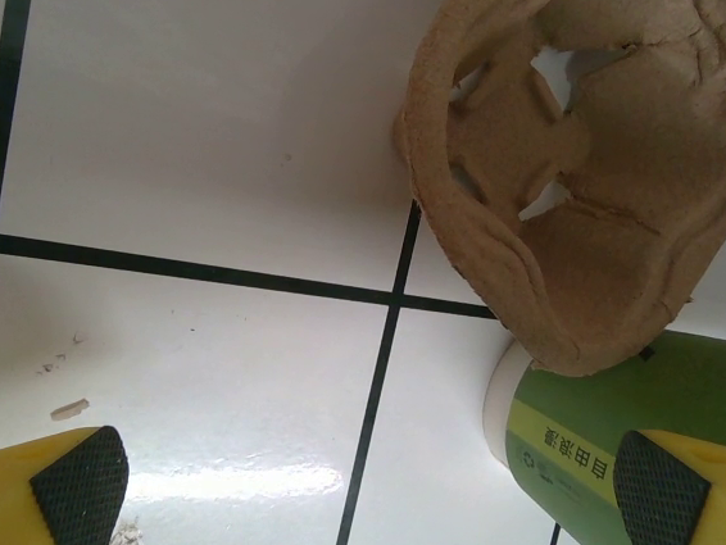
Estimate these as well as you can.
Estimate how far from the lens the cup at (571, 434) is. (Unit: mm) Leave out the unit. 138
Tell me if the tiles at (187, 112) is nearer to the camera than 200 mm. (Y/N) Y.
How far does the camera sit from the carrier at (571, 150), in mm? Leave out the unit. 165
